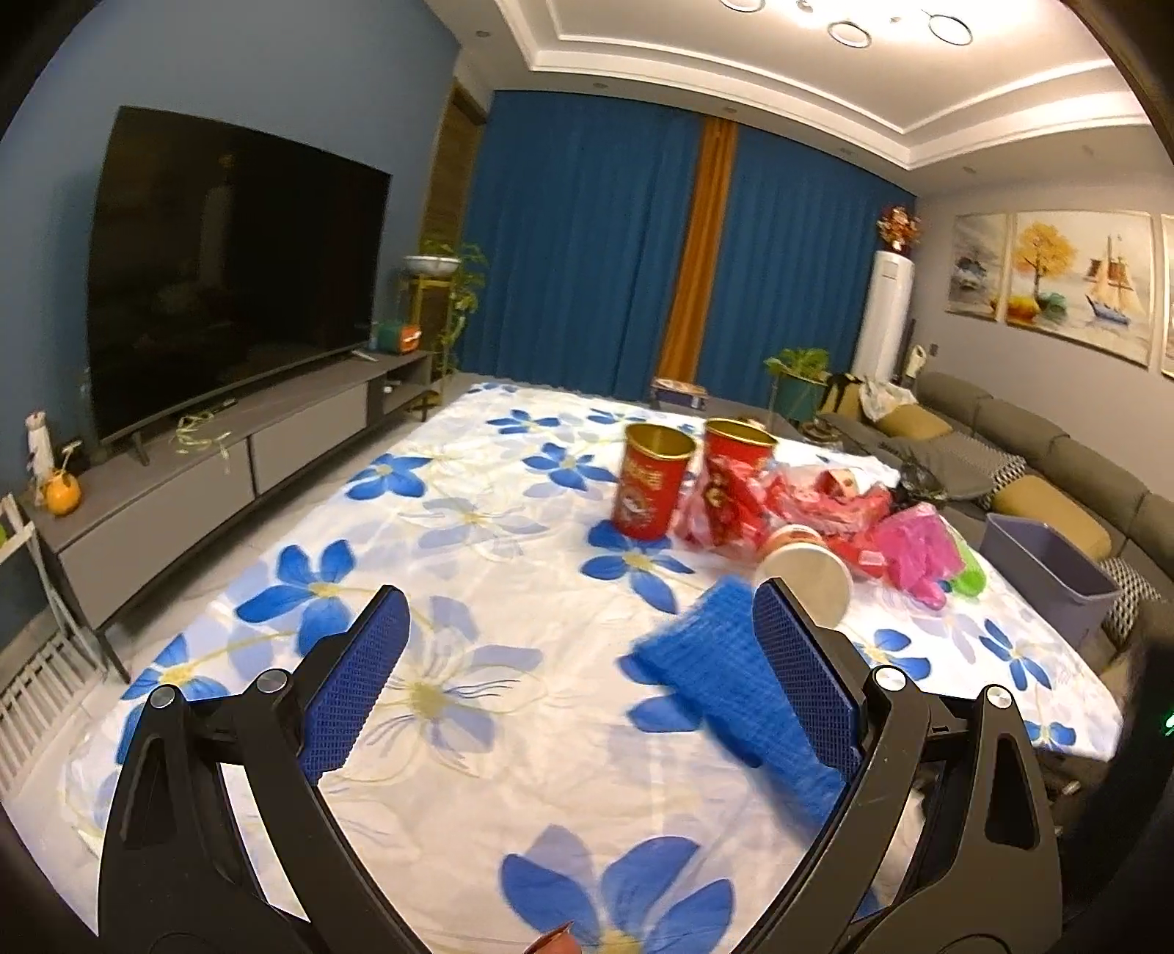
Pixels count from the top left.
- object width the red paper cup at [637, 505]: 49 millimeters
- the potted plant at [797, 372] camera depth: 1494 millimeters
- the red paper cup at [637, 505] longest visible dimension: 104 millimeters
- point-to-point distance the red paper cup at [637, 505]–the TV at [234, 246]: 1428 millimeters
